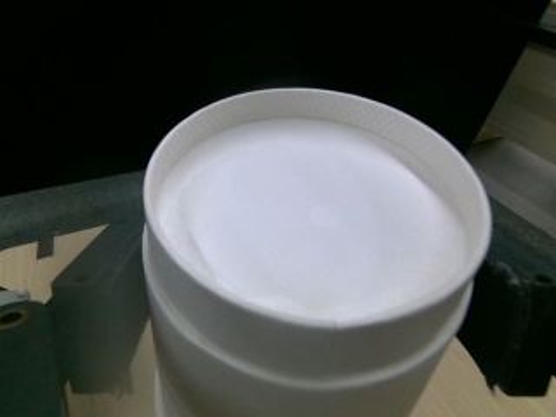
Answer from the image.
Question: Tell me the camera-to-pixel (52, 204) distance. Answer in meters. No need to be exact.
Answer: About 1.6 metres

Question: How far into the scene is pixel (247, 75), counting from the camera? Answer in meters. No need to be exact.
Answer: About 1.1 metres

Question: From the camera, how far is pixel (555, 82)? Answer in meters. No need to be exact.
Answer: About 1.4 metres

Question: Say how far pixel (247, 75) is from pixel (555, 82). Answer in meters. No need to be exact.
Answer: About 1.1 metres

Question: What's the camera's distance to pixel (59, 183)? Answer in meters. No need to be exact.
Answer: About 1.3 metres

